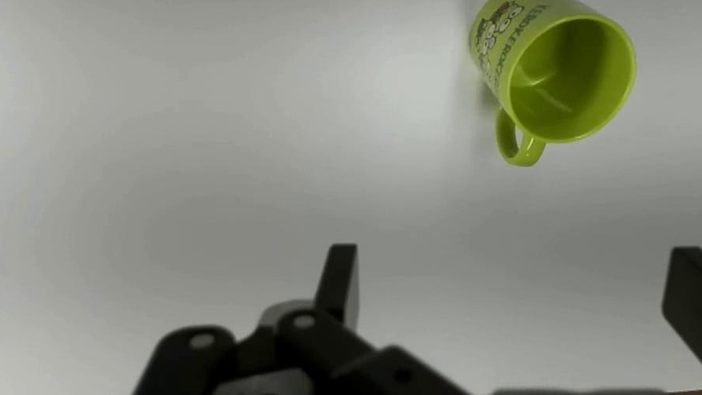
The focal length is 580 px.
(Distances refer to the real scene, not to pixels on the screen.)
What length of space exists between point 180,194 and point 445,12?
0.257m

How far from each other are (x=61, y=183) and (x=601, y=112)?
0.408 m

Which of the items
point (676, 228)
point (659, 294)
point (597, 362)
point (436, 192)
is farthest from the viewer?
point (597, 362)

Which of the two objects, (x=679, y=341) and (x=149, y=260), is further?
(x=679, y=341)

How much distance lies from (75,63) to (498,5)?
0.298 meters

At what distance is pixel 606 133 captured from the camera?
0.487 meters

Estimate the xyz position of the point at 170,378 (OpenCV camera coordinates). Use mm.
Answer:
(-30, 31, 101)

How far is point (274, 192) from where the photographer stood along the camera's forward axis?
19.43 inches

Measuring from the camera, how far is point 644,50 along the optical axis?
0.447 m

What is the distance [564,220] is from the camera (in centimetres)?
53.5

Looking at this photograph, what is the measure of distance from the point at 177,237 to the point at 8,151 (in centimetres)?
13.8

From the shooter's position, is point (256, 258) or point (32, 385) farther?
point (32, 385)

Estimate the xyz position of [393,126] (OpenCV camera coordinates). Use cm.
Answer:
(3.5, -5.8, 46.8)

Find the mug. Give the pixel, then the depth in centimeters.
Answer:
(522, 42), 34.1 centimeters

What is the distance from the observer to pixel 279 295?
55.6 centimetres

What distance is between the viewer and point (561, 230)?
0.542 meters

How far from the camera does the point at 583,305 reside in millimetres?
602

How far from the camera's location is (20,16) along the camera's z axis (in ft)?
1.325
